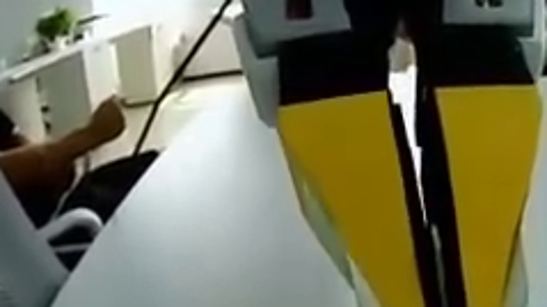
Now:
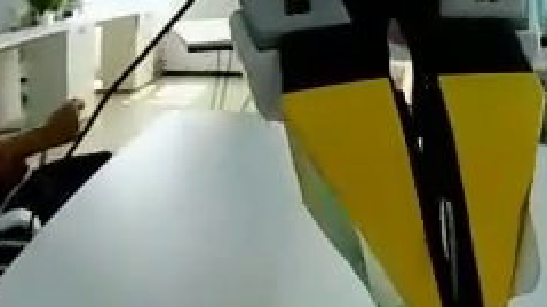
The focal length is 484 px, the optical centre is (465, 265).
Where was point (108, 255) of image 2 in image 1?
[211, 210]
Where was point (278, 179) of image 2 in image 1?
hidden
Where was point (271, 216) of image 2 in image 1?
hidden
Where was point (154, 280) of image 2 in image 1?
[272, 224]
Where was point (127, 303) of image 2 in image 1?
[248, 248]
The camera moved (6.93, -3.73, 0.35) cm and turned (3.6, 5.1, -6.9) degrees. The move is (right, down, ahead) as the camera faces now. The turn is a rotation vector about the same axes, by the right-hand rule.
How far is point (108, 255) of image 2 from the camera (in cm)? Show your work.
Same point in image 1: (211, 210)
Lens distortion: too large to triangulate
Estimated depth: about 30.9 cm
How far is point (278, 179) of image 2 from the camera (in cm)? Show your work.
Same point in image 1: hidden, so can't triangulate
Estimated depth: about 48.7 cm
